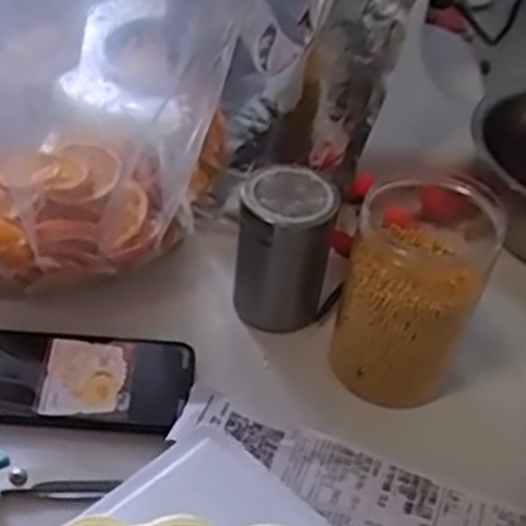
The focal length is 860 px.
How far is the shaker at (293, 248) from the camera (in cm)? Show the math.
Opposite edges: (293, 164), (280, 333)
Physical span ≈ 11.7 cm
Apparent span = √((293 − 280)² + (333 − 164)²) = 169 px
Distance = focal length × physical span ÷ apparent span = 860 × 11.7 ÷ 169 = 59.5 cm
